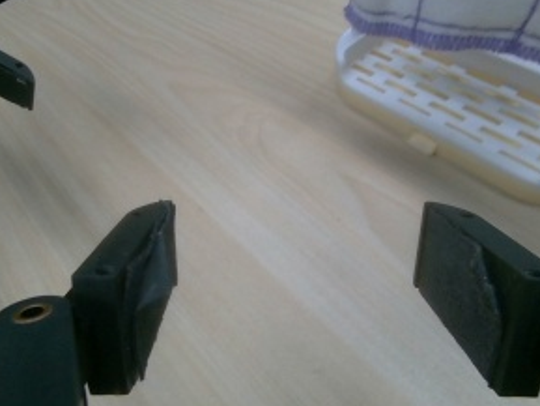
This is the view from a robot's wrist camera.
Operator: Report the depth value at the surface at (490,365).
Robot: Close to 7.5 cm.
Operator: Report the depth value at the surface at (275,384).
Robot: Close to 17.7 cm.
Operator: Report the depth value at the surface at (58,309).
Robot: Close to 6.3 cm.
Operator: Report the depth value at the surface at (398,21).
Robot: Close to 18.9 cm.
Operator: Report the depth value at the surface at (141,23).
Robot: Close to 36.3 cm.
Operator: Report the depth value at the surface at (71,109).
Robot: Close to 30.8 cm.
